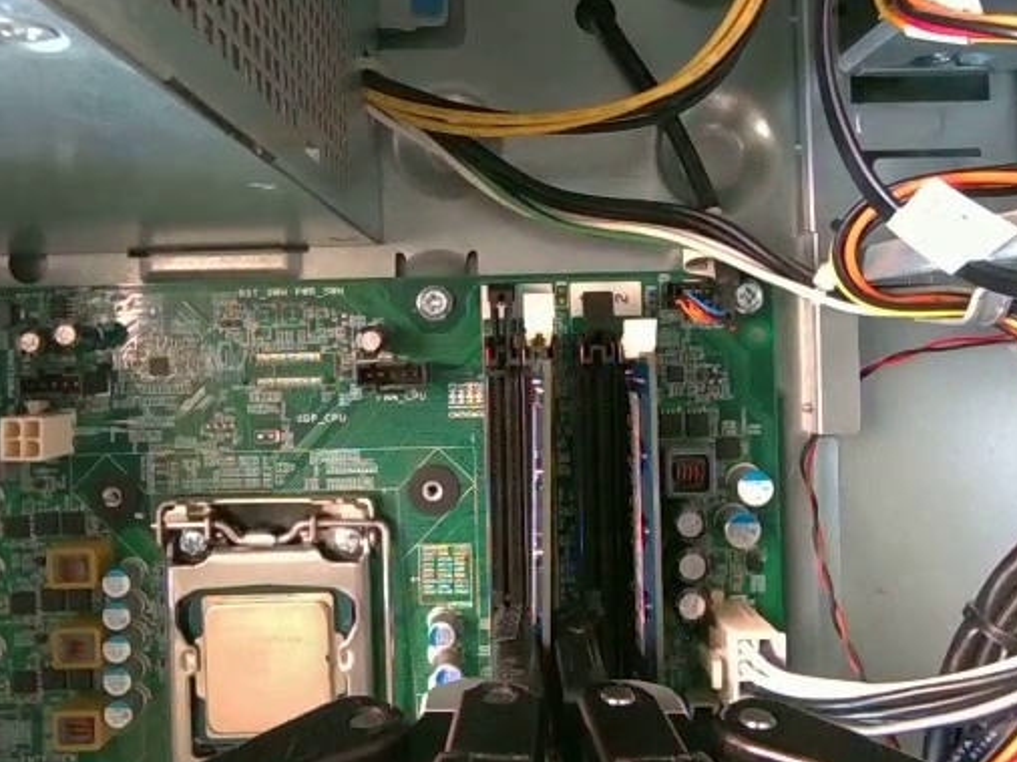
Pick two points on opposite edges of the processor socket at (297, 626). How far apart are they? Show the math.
Actual size ≈ 4.9 cm
Endpoints: (169, 636), (389, 620)
Size in the image = √((389 - 169)² + (636 - 620)²) = 221 px
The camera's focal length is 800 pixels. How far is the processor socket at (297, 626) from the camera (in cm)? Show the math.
Distance from the camera = focal length · actual size / size in the image = 800 · 4.9 / 221 = 17.7 cm
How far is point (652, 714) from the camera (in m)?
0.096
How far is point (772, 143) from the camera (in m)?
0.195
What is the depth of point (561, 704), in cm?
10.9
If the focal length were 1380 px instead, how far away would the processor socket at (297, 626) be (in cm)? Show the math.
Distance from the camera = focal length · actual size / size in the image = 1380 · 4.9 / 221 = 30.6 cm
